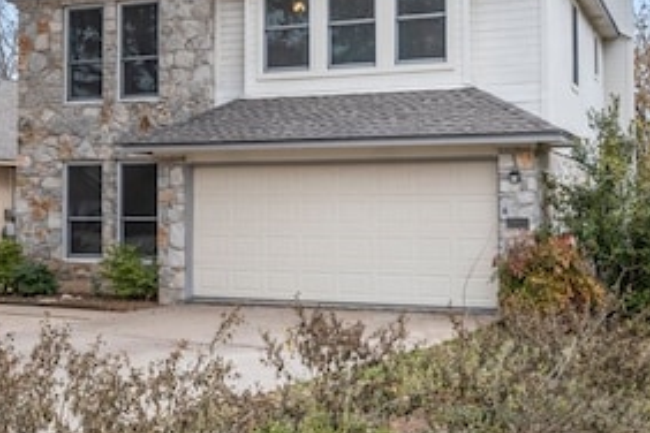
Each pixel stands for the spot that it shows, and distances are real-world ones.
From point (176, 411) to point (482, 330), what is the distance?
2848 mm

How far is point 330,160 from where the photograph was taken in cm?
1312

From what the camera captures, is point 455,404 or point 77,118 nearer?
point 455,404

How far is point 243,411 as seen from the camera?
224 inches

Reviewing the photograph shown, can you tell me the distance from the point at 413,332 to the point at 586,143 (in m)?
3.47

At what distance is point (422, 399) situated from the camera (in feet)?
20.2

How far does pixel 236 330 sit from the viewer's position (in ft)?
36.2

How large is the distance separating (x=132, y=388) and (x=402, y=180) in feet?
28.0

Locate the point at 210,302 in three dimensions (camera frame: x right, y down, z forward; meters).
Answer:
(-1.68, 1.26, 13.69)

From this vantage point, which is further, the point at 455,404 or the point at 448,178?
the point at 448,178

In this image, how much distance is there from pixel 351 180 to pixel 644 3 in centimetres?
1629

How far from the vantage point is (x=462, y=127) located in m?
12.1

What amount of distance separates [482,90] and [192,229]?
4.62 m

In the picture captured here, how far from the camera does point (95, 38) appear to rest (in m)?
15.1

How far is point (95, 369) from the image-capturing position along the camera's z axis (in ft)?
15.4

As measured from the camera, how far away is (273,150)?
42.8 feet

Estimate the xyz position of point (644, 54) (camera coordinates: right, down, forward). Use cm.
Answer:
(835, -431, 2556)

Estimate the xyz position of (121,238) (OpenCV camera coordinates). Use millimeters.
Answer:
(-3249, 348, 14719)

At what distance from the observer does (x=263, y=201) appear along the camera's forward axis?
13519 millimetres

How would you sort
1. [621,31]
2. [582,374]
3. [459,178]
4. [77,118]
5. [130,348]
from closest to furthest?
1. [582,374]
2. [130,348]
3. [459,178]
4. [77,118]
5. [621,31]

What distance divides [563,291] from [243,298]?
16.1 ft

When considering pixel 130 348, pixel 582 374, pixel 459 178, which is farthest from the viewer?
pixel 459 178

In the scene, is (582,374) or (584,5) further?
(584,5)
